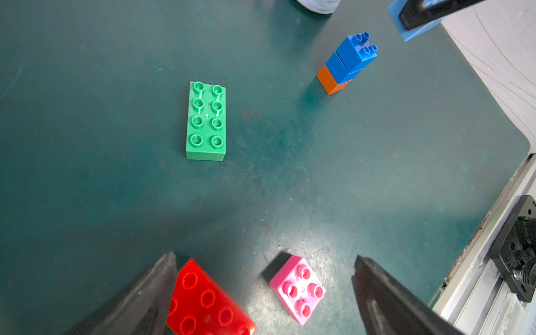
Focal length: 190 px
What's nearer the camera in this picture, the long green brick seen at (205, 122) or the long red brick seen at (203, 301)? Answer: The long red brick.
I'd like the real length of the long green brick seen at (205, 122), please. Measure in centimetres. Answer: 6.5 cm.
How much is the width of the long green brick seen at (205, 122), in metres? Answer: 0.030 m.
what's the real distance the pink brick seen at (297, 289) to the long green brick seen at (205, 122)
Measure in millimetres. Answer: 142 mm.
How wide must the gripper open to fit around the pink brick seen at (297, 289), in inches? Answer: 1.3 in.
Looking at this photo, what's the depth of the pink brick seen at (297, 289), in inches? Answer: 5.4 in.
